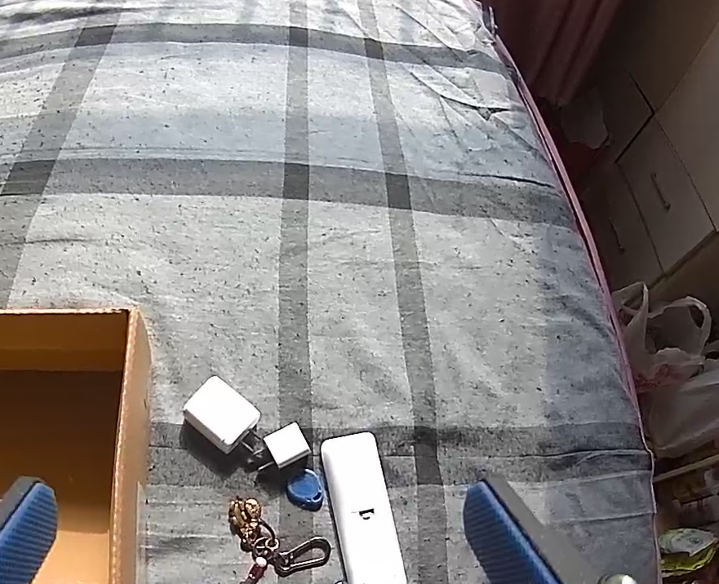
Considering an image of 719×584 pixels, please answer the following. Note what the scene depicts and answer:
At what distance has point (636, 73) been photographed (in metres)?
1.135

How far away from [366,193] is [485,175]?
17.0 centimetres

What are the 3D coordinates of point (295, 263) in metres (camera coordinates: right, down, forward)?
(-0.063, -0.029, 0.495)

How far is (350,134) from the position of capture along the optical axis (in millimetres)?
610

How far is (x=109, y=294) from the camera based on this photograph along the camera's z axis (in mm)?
429

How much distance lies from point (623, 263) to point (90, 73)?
127.7 centimetres

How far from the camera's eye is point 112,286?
1.422 feet

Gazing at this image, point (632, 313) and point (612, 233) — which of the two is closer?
point (632, 313)

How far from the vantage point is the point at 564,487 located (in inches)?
16.87

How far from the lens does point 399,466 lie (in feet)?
1.353

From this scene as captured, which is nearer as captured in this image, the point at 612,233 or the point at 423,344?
the point at 423,344

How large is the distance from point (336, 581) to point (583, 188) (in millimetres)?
1362

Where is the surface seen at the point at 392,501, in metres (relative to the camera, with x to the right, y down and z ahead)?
(0.033, 0.173, 0.396)

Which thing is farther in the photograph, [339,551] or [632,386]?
[632,386]

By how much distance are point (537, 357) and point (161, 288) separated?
0.382m

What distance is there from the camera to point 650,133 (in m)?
1.111

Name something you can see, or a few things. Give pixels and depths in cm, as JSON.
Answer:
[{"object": "small white cube plug", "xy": [287, 446], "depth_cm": 38.5}, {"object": "keychain", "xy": [272, 546], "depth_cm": 35.9}, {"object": "bed", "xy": [272, 196], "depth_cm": 53.2}, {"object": "white charger", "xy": [221, 411], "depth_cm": 38.5}, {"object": "blue tag", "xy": [303, 490], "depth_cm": 38.4}, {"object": "long white power bank", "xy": [362, 515], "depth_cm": 37.5}]

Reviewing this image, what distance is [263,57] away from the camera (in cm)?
65.5
